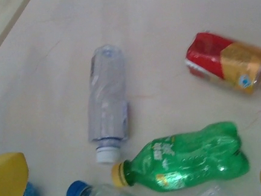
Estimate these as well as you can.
Operator: Width across the green bottle located at (x=190, y=156), please.
Robot: Looks like 57 mm.
Operator: How long is the green bottle located at (x=190, y=156), measured along its longest visible side?
Robot: Around 156 mm long.
